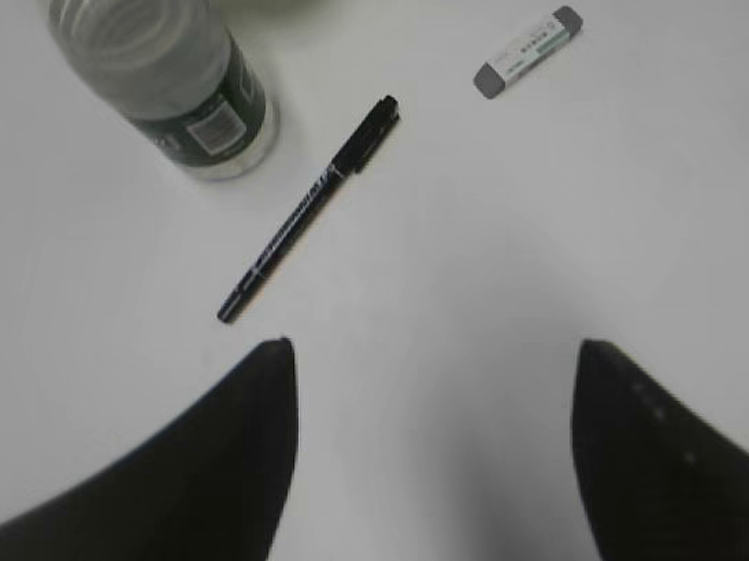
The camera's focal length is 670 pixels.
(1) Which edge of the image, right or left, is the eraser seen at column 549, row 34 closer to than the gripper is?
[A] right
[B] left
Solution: [A] right
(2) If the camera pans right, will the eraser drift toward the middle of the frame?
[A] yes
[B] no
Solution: [A] yes
